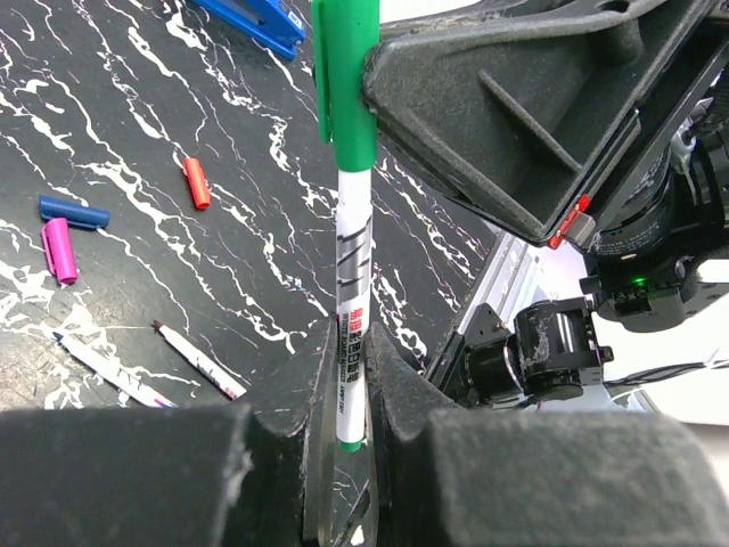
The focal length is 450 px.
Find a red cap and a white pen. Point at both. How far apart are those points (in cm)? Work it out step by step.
Red cap: pixel (196, 176), depth ≈ 36.4 cm
White pen: pixel (198, 359), depth ≈ 31.0 cm
Difference in the image plane ≈ 14.1 cm
Depth difference = 36.4 − 31.0 = 5.4 cm
Total distance = √(difference in the image plane² + depth difference²) = √(14.1² + 5.4²) = 15.1 cm
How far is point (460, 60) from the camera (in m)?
0.108
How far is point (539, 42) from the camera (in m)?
0.120
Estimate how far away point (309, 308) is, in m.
0.399
